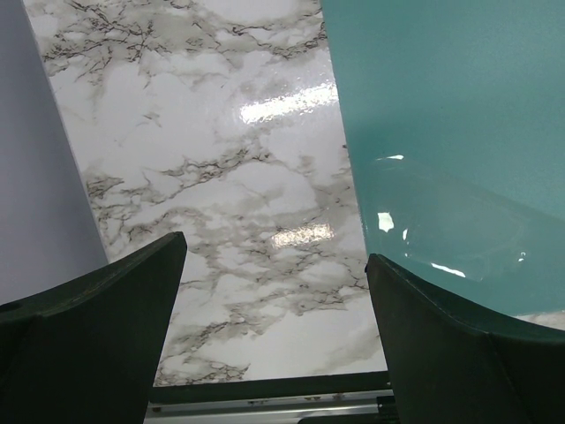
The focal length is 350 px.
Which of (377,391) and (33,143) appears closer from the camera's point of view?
(33,143)

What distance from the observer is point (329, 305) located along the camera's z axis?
1.071ft

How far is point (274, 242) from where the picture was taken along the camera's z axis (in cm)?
31.8

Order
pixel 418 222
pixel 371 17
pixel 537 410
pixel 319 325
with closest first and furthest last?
pixel 537 410, pixel 371 17, pixel 418 222, pixel 319 325

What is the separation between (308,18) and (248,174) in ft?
0.435

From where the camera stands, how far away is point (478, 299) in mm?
305

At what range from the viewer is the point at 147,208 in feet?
1.069

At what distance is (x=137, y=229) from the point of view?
1.094 ft

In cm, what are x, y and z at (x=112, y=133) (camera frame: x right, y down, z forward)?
(-15.7, -7.5, 31.2)

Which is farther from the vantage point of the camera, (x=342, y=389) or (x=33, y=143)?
(x=342, y=389)

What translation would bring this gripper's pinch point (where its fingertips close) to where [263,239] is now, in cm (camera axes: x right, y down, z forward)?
(-1.3, 0.3, 16.9)

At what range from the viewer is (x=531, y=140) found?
0.265 metres

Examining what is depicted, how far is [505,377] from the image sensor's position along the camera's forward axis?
5.6cm

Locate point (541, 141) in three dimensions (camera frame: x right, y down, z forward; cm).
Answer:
(19.9, -5.8, 26.4)

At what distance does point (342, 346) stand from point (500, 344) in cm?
30.0

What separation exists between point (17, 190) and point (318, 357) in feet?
1.033

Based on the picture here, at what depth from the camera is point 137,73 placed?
29.5 centimetres

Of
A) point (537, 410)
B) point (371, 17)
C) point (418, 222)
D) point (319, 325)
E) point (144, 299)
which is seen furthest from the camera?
point (319, 325)

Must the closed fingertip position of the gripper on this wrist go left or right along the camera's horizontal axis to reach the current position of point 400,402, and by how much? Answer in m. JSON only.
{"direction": "right", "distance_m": 0.043}

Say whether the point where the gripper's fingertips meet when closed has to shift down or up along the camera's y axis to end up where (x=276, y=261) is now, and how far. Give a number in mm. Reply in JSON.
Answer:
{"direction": "down", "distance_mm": 24}

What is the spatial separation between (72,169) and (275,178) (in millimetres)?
197

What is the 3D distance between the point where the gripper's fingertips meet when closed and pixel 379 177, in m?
0.172

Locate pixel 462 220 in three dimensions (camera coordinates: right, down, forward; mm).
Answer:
(149, 3, 289)

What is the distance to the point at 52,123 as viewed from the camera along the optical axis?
0.317 metres

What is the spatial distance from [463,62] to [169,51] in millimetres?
234

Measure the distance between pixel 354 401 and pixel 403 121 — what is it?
28.1cm

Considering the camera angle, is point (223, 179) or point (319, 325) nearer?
point (223, 179)
